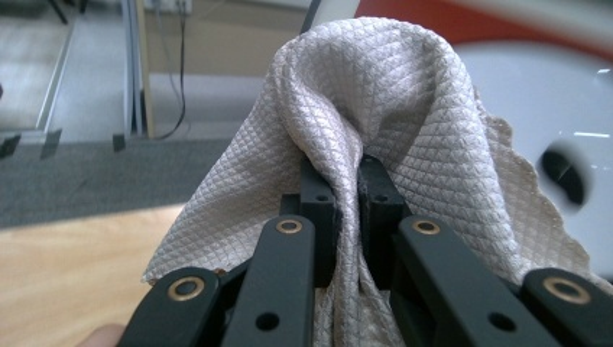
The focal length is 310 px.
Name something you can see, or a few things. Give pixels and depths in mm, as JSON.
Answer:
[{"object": "cloth", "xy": [404, 109], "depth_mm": 99}]

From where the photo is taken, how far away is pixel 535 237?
9.9cm

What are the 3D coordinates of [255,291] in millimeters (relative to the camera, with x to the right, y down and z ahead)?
(-9, 21, 56)

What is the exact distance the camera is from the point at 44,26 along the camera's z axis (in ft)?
7.356

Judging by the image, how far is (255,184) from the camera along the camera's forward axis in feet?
0.348

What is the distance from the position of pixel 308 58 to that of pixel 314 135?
0.023m

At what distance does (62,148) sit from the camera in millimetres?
1318

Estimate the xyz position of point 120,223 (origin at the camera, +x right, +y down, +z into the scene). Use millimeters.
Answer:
(-200, 55, 338)

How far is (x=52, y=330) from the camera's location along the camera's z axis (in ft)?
0.811

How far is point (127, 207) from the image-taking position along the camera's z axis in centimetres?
115.0

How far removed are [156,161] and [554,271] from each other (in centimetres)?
149.7

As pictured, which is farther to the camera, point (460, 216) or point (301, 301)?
point (460, 216)

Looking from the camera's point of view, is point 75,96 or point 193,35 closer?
point 193,35

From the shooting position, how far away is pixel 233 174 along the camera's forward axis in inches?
4.11

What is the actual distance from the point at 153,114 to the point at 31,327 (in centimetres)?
139.7

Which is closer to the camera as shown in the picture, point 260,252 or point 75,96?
point 260,252

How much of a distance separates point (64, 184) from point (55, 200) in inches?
3.29

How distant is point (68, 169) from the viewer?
1230 millimetres
